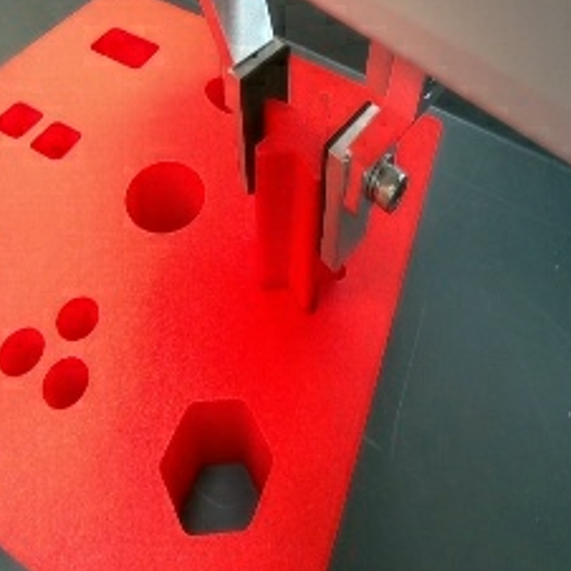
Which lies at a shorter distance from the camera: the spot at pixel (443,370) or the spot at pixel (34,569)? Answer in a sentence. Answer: Between the spot at pixel (443,370) and the spot at pixel (34,569), the one closer to the camera is the spot at pixel (34,569).
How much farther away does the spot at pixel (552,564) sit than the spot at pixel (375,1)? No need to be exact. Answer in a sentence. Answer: The additional distance from the camera to the spot at pixel (552,564), beyond the spot at pixel (375,1), is 10 cm.
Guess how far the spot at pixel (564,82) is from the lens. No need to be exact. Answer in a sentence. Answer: In this image, the depth of the spot at pixel (564,82) is roughly 7 cm.
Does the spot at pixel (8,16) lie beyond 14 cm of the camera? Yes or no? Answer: yes
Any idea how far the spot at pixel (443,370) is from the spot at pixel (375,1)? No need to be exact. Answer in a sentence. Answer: The straight-line distance between the spot at pixel (443,370) and the spot at pixel (375,1) is 17 cm.
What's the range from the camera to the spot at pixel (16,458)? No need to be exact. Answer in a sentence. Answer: In this image, the depth of the spot at pixel (16,458) is roughly 12 cm.
